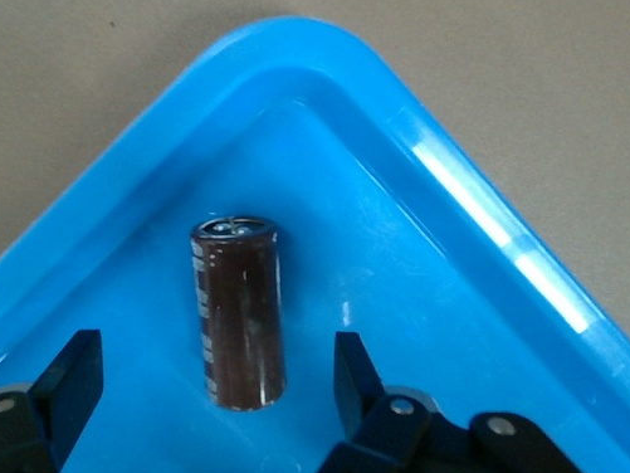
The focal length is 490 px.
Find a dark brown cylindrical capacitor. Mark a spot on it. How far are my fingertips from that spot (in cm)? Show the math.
Where the fingertips would meet: pixel (217, 365), depth: about 16.4 cm
Dark brown cylindrical capacitor: pixel (237, 271), depth: about 15.7 cm
Ahead = object depth - fingertip depth = 15.7 - 16.4 = -0.7 cm
Right of the fingertips: about 0.7 cm
Down from the fingertips: about -3.4 cm
Distance = sqrt(ahead^2 + right^2 + down^2) = sqrt((-0.7)^2 + 0.7^2 + (-3.4)^2) = 3.5 cm
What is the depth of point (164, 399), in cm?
19.8
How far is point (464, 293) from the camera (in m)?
0.182
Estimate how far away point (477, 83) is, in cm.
17.0
